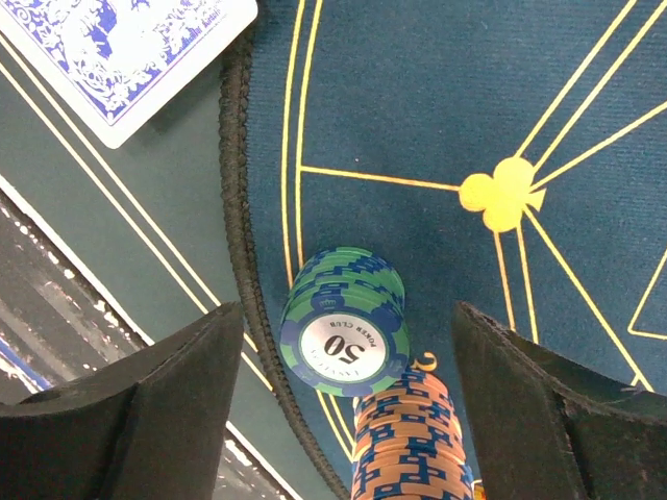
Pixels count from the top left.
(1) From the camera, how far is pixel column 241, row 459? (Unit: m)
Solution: Maybe 0.227 meters.
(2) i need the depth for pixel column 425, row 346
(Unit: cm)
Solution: I'd estimate 17.0 centimeters.
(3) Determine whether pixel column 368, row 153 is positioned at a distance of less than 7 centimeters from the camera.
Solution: No.
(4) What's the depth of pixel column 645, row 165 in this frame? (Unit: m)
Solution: Roughly 0.127 meters from the viewpoint.
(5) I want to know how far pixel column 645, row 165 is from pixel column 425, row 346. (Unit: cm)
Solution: 9.3 centimeters or so.
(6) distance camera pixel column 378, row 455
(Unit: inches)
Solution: Around 5.7 inches.
